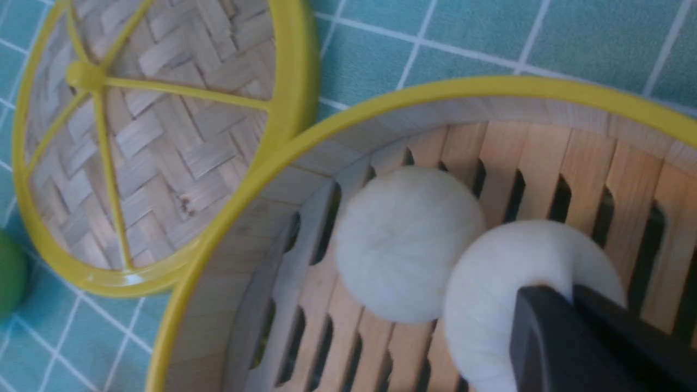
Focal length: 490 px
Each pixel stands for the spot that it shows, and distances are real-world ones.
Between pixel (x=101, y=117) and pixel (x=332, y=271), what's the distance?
A straight line from pixel (x=101, y=117) to pixel (x=332, y=271) would be 166 millimeters long.
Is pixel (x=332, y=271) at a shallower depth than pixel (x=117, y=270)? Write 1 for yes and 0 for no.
1
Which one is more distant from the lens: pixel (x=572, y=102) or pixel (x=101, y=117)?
Between pixel (x=572, y=102) and pixel (x=101, y=117), the object deeper in the scene is pixel (x=101, y=117).
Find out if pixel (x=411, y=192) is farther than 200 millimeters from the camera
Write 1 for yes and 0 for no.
0
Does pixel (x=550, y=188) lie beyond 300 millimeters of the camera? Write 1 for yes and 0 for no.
0
